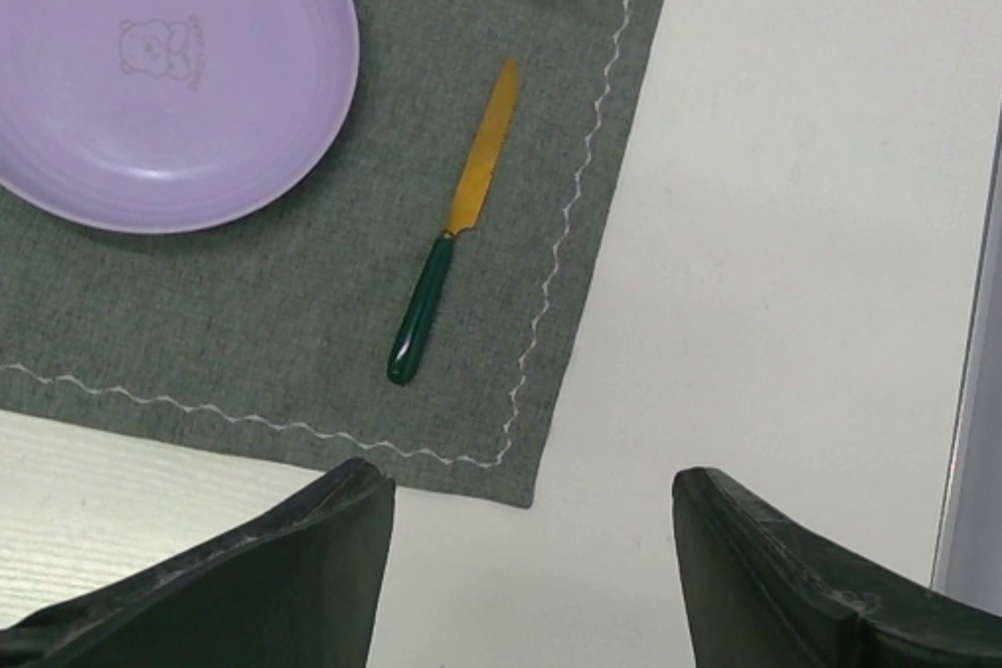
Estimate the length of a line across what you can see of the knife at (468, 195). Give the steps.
Physical span ≈ 18.8 cm
Edges: (396, 381), (517, 74)
Span in the image = √((517 - 396)² + (381 - 74)²) = 330 px
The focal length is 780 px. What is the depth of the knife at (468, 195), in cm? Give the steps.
Depth = focal length × physical span / span in the image = 780 × 18.8 / 330 = 44.4 cm
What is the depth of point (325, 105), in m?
0.400
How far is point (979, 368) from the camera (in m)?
0.513
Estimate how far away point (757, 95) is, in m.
0.480
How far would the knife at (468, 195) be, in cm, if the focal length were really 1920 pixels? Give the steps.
Depth = focal length × physical span / span in the image = 1920 × 18.8 / 330 = 109.4 cm
